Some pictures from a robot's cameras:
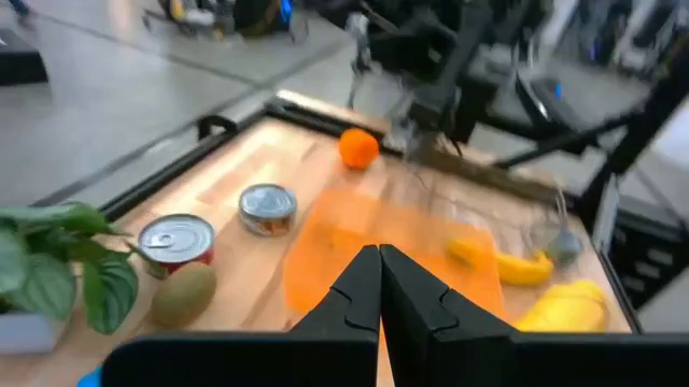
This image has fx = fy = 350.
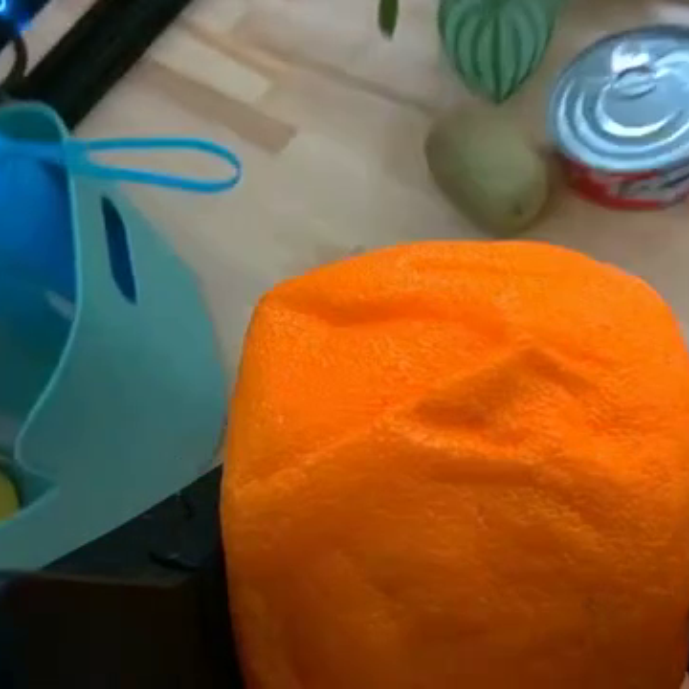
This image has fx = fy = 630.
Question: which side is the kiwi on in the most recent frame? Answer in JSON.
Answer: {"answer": "right"}

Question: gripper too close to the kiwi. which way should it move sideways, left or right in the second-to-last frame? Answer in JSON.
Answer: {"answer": "right"}

